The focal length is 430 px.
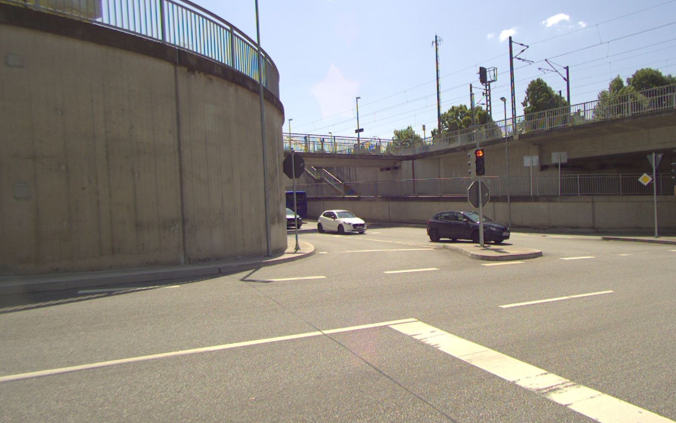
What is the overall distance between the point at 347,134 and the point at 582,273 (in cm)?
2669

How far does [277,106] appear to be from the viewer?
51.6ft

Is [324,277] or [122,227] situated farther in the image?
[122,227]

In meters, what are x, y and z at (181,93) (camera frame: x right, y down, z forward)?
(-3.73, -2.72, 10.58)

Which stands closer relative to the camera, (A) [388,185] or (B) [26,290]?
(B) [26,290]

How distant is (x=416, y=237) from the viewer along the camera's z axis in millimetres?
20786

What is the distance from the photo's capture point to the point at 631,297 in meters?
6.74

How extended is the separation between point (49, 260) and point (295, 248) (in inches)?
314

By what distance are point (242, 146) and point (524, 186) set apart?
2385 cm

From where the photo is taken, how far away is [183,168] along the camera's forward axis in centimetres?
1056

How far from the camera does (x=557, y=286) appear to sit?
7.73m

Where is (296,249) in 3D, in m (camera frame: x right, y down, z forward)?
(-1.39, 1.24, 14.78)

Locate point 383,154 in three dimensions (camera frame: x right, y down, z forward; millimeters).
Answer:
(3886, -4573, 36134)

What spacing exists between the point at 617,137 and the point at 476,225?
668 inches

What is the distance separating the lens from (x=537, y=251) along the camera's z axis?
43.2 ft

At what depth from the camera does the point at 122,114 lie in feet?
30.8

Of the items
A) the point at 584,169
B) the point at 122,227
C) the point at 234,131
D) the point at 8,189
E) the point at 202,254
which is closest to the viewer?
the point at 8,189

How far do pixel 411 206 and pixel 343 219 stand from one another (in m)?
9.06

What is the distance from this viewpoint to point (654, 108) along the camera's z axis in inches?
847

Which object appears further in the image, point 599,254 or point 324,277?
point 599,254

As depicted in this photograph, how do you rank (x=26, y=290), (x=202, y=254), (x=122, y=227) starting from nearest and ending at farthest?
(x=26, y=290) → (x=122, y=227) → (x=202, y=254)

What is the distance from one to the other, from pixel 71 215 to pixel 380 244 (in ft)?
36.2

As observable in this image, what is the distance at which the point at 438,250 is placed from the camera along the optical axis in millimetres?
13912
